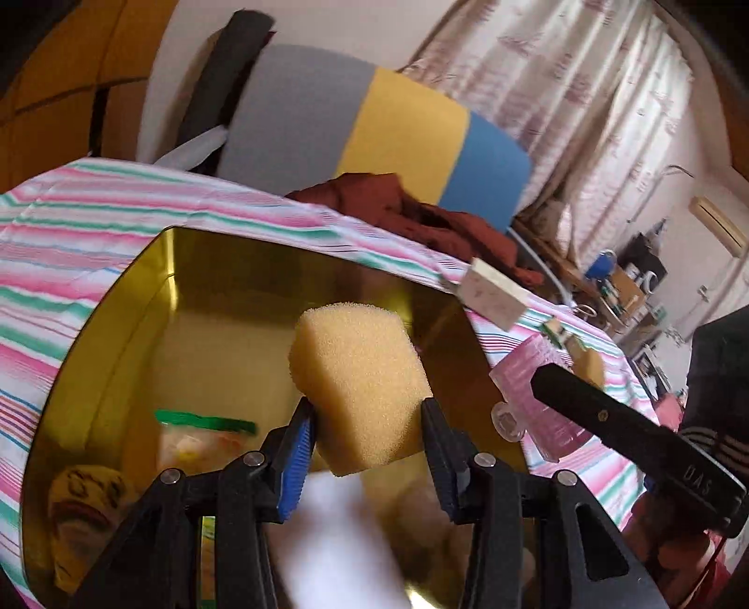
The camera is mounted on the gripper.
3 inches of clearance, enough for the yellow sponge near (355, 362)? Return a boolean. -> True
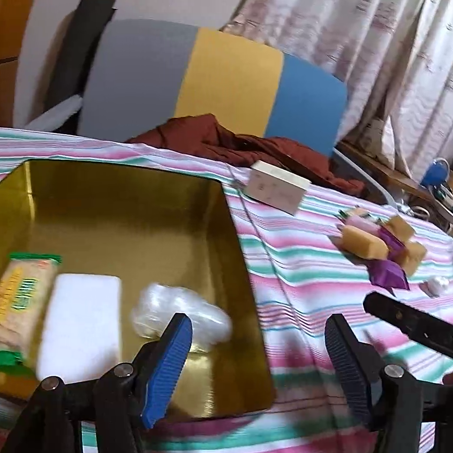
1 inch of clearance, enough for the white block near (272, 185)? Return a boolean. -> False
